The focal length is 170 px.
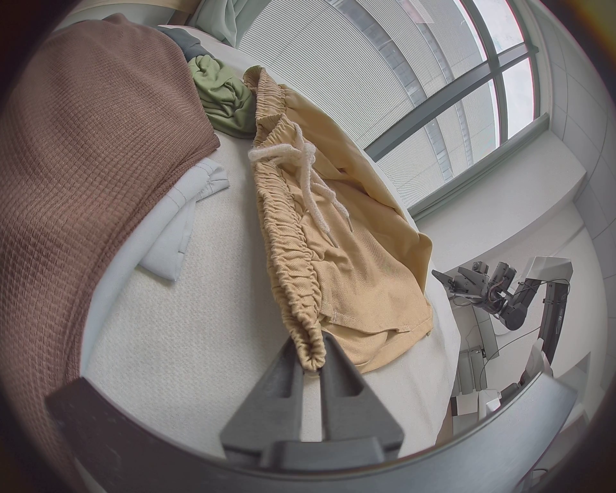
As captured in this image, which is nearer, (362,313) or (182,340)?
(182,340)

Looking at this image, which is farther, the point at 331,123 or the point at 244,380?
the point at 331,123

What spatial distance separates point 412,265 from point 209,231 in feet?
0.986

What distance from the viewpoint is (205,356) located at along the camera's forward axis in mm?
56

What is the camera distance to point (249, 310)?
8.1 cm

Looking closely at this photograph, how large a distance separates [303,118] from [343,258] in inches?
5.60

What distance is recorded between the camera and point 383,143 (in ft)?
3.740

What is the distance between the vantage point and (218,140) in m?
0.110

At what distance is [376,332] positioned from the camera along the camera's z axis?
120 millimetres

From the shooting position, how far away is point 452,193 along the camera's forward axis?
57.61 inches

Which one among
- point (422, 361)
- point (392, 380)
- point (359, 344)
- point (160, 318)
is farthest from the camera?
point (422, 361)

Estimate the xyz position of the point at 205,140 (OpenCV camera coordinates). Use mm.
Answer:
(-73, -77, 94)

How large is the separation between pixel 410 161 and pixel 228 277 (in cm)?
175.4

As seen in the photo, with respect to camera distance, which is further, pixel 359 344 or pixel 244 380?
pixel 359 344

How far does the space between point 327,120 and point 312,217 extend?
11.2 centimetres

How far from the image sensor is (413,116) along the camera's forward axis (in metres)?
0.949

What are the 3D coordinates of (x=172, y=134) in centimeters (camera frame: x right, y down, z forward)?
(-7.7, -6.5, 6.7)

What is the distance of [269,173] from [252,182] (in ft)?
0.103

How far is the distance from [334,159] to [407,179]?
1.727 metres

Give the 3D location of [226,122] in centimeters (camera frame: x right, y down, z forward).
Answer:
(-7.8, -11.9, 12.5)

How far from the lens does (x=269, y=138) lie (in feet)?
0.349

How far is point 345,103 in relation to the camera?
0.906 metres

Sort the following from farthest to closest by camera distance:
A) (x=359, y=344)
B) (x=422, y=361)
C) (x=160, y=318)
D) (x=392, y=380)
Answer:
(x=422, y=361), (x=392, y=380), (x=359, y=344), (x=160, y=318)
